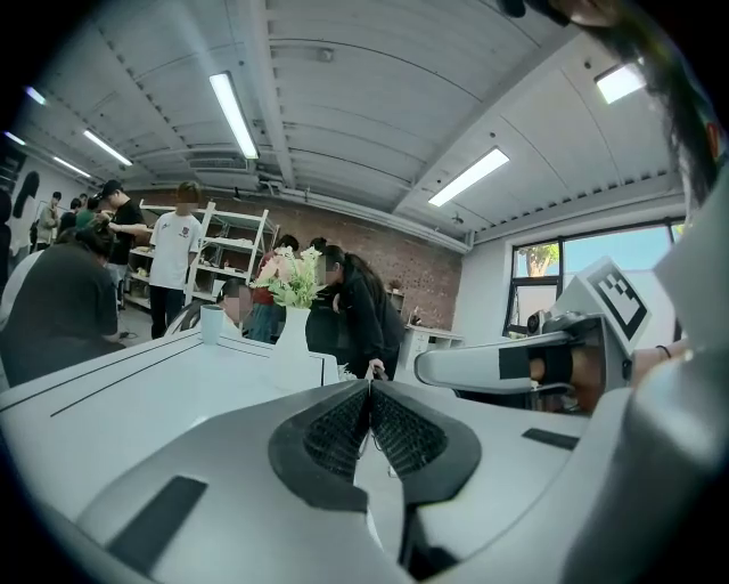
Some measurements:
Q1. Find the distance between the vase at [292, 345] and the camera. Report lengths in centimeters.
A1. About 36.5 cm.

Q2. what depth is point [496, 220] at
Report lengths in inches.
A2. About 98.1 in.

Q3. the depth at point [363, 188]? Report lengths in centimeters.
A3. About 263.7 cm.

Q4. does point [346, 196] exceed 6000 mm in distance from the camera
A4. No.

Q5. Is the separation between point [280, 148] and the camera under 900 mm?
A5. No.

